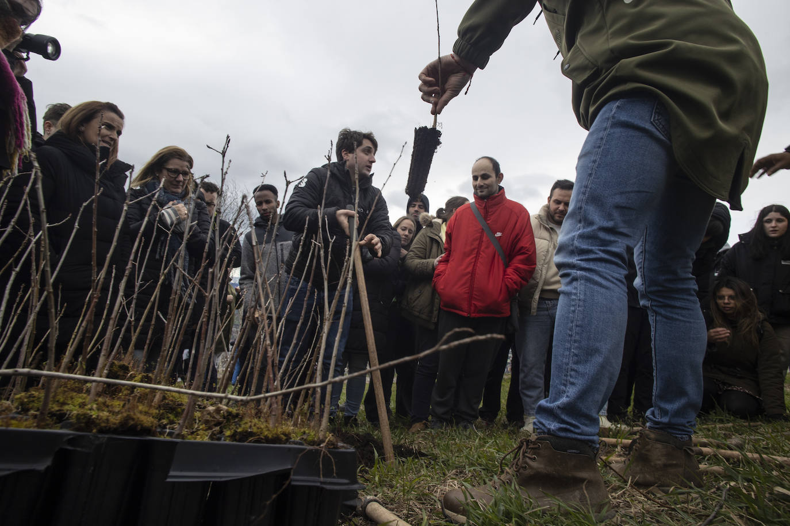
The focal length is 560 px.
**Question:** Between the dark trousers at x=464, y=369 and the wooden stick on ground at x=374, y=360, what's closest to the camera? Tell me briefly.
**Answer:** That would be the wooden stick on ground.

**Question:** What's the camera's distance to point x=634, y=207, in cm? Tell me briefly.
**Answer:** Depth: 149 centimetres.

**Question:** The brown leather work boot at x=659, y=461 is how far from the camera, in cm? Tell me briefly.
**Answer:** Maybe 160 centimetres.

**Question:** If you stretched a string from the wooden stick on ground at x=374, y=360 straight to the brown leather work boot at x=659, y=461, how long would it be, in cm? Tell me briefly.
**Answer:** Around 112 centimetres, point to point.

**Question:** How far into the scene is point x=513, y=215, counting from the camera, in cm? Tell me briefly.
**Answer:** 338 centimetres, roughly.

